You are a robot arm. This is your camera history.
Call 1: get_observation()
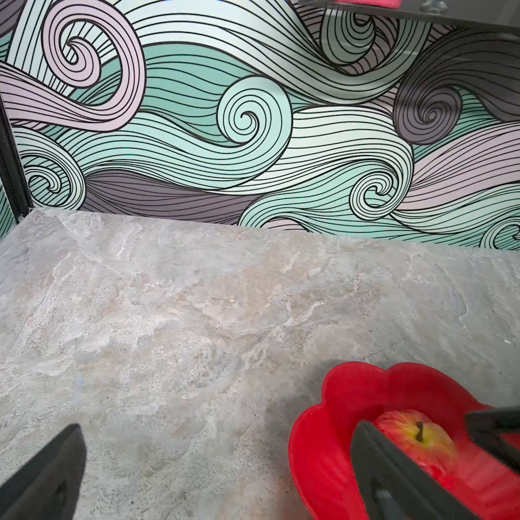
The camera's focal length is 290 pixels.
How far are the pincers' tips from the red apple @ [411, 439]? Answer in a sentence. That's about 228 millimetres.
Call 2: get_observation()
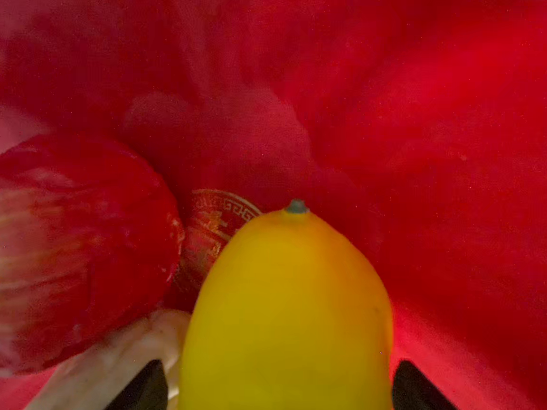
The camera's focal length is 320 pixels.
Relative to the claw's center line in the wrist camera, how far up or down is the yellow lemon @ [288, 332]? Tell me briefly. Roughly 30 millimetres up.
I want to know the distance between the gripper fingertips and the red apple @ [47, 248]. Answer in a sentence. Distance is 69 millimetres.
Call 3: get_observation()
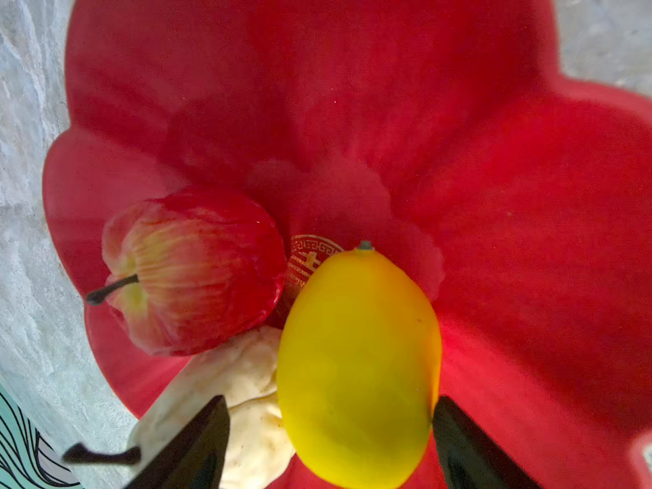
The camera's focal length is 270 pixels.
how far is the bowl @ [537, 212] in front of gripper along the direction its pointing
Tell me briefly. Around 14 millimetres forward.
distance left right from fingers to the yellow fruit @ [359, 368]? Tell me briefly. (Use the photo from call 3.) Best guess: 10 millimetres to the right.
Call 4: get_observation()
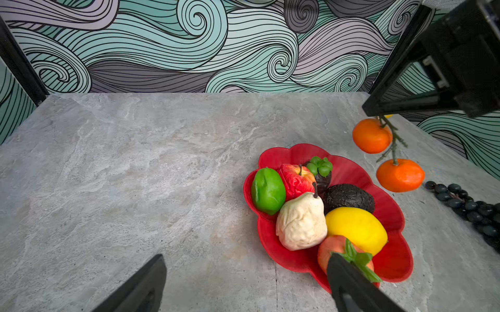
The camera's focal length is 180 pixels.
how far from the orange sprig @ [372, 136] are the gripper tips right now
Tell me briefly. About 201 millimetres from the orange sprig @ [372, 136].
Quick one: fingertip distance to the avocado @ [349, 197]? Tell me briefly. My estimate: 255 millimetres.
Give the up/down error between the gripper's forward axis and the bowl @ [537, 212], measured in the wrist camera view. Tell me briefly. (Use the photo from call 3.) 62 millimetres up in the tool frame.
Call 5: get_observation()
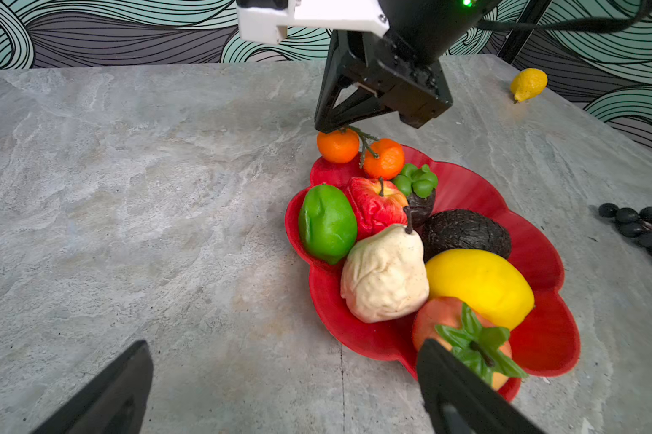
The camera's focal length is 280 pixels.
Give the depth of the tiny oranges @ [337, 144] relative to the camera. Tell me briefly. Maybe 287 millimetres.
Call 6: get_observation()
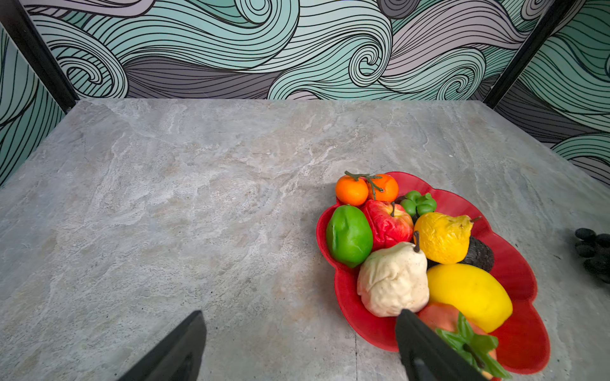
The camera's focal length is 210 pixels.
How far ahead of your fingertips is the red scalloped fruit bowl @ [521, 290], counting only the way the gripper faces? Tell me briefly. Around 110 millimetres to go.
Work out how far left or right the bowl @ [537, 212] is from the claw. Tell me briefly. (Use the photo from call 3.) Maybe 61 millimetres to the right.
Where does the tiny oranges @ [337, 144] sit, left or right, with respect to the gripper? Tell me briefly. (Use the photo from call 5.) My answer: right.
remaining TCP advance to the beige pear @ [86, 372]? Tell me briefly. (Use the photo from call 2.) 5 millimetres forward.
